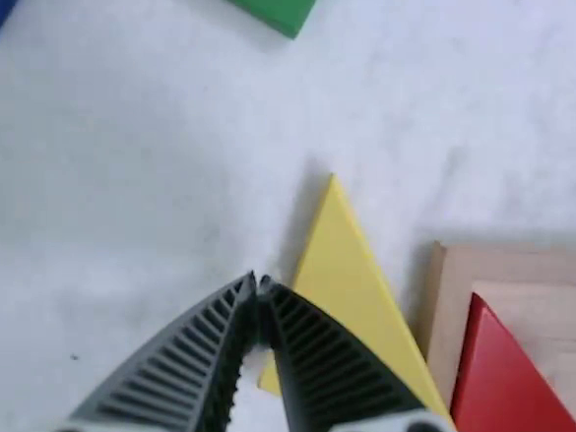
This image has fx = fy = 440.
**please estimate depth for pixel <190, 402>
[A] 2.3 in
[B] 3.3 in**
[B] 3.3 in

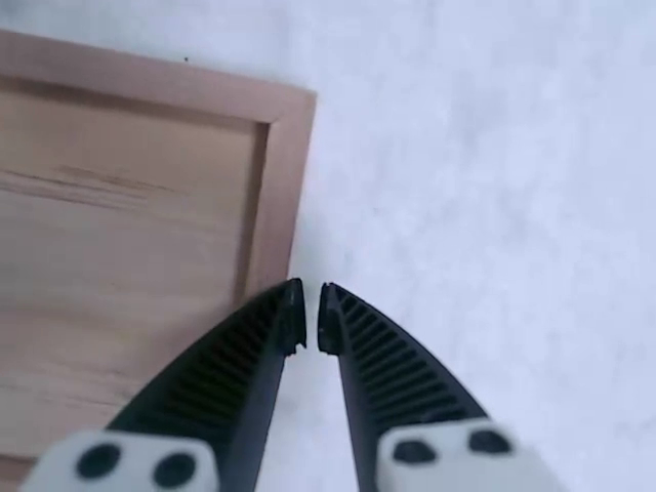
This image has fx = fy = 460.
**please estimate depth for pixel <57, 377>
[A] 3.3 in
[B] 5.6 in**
[B] 5.6 in

